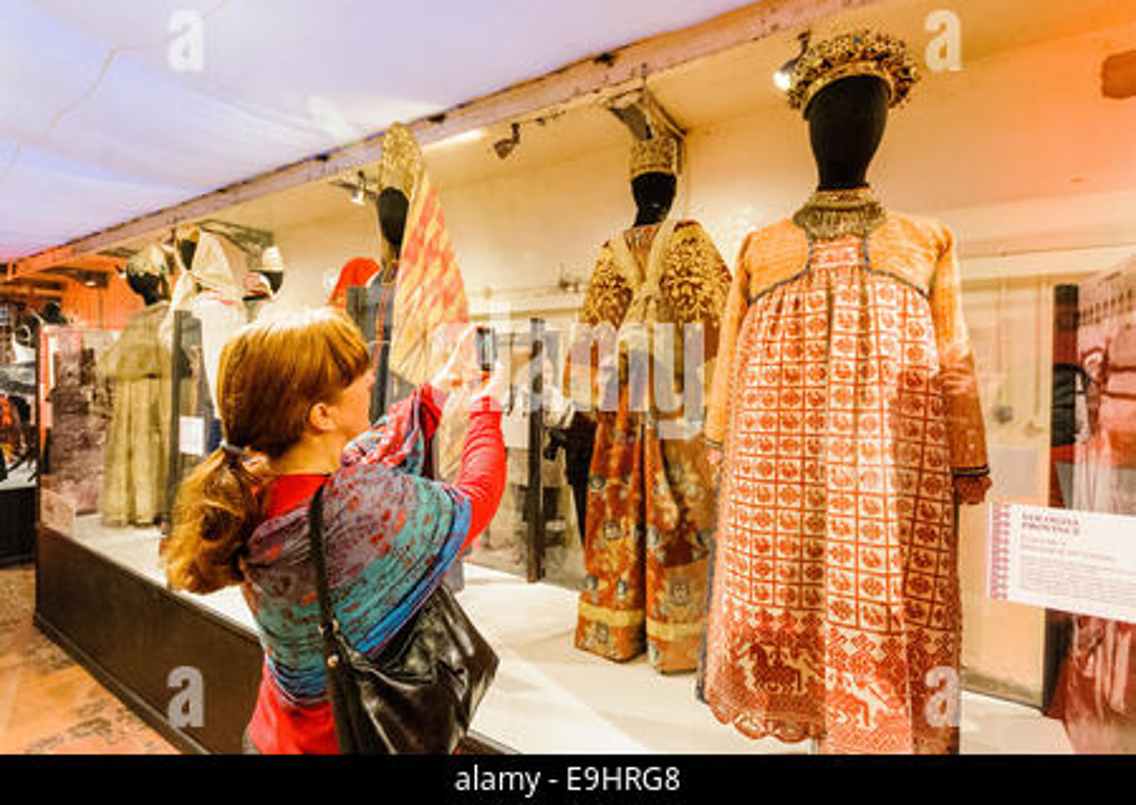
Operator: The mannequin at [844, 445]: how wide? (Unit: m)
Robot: 0.61 m.
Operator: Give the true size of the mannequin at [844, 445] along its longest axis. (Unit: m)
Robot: 1.58 m.
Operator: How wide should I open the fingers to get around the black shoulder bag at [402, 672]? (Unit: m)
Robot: 0.29 m.
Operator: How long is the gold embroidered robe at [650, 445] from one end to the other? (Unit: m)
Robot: 1.39 m.
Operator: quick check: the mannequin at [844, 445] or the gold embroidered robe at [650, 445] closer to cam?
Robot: The mannequin.
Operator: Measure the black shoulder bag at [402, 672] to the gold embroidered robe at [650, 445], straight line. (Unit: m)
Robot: 1.12 m.
